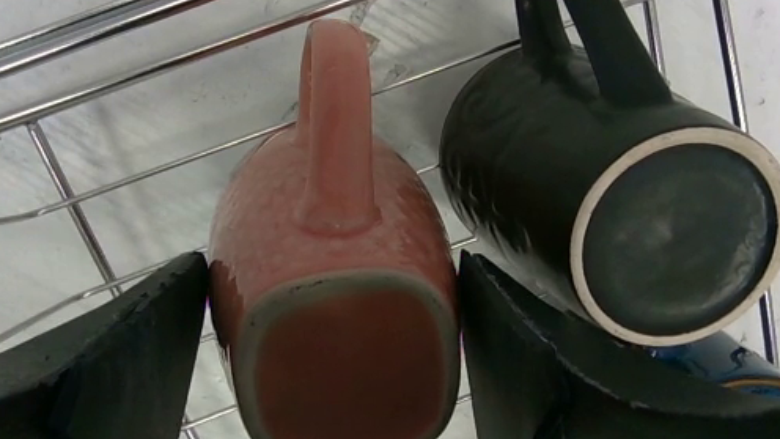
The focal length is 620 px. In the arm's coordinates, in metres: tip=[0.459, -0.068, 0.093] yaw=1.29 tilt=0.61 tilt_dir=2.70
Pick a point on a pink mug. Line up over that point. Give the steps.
Pink mug: pixel (335, 315)
Going straight down, the gripper lands at: (326, 296)
Gap right in the image ≈ -0.001 m
Gap up in the image ≈ 0.011 m, after correcting for the viewing angle (in raw pixels, the point is below the landing spot)
Image right, in the arm's axes = (cos(yaw), sin(yaw)) = (cos(1.29), sin(1.29)) = (0.277, 0.961)
Image up, in the arm's axes = (-sin(yaw), cos(yaw)) = (-0.961, 0.277)
Move = gap right × image right + gap up × image up = -0.001 × (0.277, 0.961) + 0.011 × (-0.961, 0.277) = (-0.011, 0.002) m
Target = tip + move = (0.459, -0.068) + (-0.011, 0.002) = (0.448, -0.066) m
Length of the move = √((-0.011)² + 0.002²) = 0.011 m
Lined up before the move (within 0.02 m)? 0.011 < 0.02, so yes
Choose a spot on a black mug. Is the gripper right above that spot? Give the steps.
Black mug: pixel (642, 210)
Going straight down, the gripper lands at: (326, 296)
Gap right in the image ≈ 0.062 m
Gap up in the image ≈ 0.027 m
Image right, in the arm's axes = (cos(yaw), sin(yaw)) = (cos(1.29), sin(1.29)) = (0.277, 0.961)
Image up, in the arm's axes = (-sin(yaw), cos(yaw)) = (-0.961, 0.277)
Move = gap right × image right + gap up × image up = 0.062 × (0.277, 0.961) + 0.027 × (-0.961, 0.277) = (-0.009, 0.067) m
Target = tip + move = (0.459, -0.068) + (-0.009, 0.067) = (0.450, -0.001) m
Length of the move = √((-0.009)² + 0.067²) = 0.068 m
Lined up (within 0.02 m)? 0.068 ≥ 0.02, so no
